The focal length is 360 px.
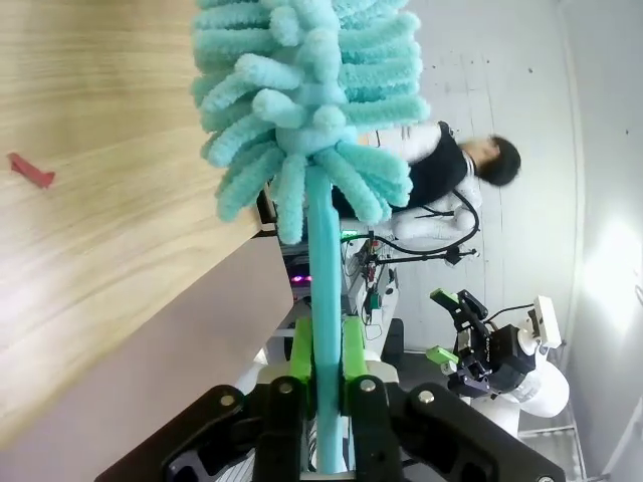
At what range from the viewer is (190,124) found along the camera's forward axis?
198 millimetres

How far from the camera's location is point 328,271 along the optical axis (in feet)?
0.374

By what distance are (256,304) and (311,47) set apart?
2.714 feet

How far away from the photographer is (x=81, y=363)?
12.1 cm

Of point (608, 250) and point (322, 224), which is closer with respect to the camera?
point (322, 224)

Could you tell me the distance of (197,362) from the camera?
0.655m

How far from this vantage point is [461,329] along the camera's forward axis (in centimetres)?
48.6

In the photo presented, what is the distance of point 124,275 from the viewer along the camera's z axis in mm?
149

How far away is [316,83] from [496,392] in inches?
20.18

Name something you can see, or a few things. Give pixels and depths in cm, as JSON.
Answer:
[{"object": "board", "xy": [89, 231], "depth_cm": 13.2}, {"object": "duster handle", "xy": [324, 300], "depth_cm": 11.6}]

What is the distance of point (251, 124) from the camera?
0.100 meters

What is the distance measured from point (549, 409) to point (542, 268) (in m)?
3.187

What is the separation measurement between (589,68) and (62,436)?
131.05 inches

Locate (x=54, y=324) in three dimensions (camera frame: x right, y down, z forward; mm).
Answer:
(-103, 30, 111)

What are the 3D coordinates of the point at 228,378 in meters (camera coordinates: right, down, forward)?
(-0.206, 0.284, 0.739)

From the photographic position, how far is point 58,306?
0.375ft

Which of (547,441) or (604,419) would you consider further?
(547,441)

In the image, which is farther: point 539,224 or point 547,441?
point 539,224
